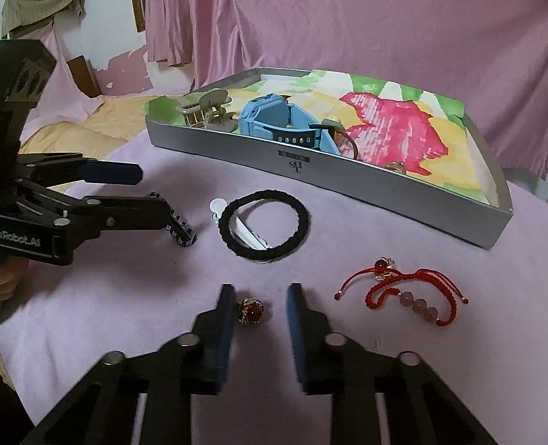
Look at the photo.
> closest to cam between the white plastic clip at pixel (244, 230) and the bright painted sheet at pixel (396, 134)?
The white plastic clip.
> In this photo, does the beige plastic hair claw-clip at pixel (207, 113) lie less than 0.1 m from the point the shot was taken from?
No.
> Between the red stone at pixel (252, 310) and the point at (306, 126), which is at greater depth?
The point at (306, 126).
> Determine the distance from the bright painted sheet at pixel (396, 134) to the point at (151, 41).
1.638 m.
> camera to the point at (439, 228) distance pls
0.155 m.
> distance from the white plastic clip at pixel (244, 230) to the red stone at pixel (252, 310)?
0.055 m.
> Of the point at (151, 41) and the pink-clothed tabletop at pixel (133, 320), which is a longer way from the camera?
The point at (151, 41).
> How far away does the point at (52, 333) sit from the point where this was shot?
0.103 m.
